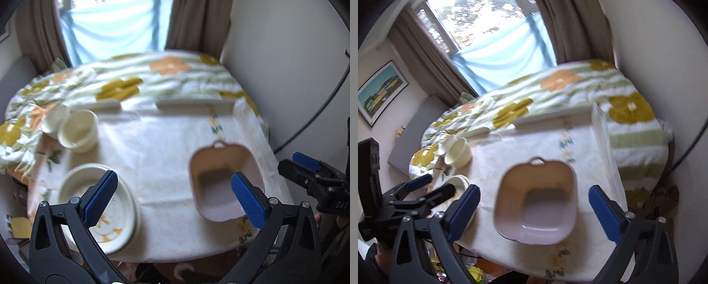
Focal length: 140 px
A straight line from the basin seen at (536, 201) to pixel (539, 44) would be 144.9 centimetres long.
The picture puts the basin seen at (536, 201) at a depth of 26.5 centimetres.
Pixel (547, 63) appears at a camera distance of 125.1 centimetres.
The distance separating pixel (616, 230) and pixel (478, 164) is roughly 41.9 centimetres.
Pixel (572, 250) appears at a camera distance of 18.0 centimetres.
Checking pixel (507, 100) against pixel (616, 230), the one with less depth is pixel (616, 230).
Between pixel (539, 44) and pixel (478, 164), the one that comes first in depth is pixel (478, 164).
